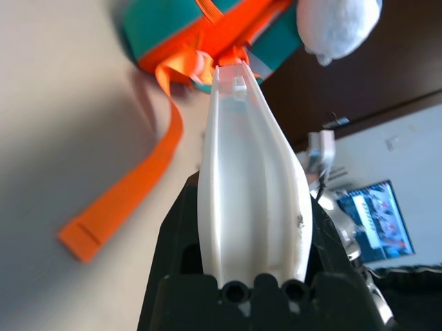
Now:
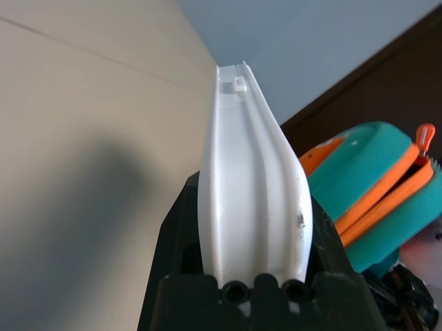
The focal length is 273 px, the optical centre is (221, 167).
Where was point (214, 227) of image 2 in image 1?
moved
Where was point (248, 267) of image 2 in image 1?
moved
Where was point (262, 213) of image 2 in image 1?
moved
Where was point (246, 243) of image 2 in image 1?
moved
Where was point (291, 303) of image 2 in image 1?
on the gripper
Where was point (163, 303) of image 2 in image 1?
on the gripper
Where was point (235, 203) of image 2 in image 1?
moved
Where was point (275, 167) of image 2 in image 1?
moved
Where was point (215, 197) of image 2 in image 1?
moved
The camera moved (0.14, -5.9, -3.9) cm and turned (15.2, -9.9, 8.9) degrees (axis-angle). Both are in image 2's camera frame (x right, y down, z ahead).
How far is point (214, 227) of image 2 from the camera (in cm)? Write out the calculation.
Same point in image 1: it moved, so can't triangulate
Depth ≈ 7.9 cm
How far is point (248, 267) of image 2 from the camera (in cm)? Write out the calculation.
Same point in image 1: it moved, so can't triangulate
Depth ≈ 7.6 cm
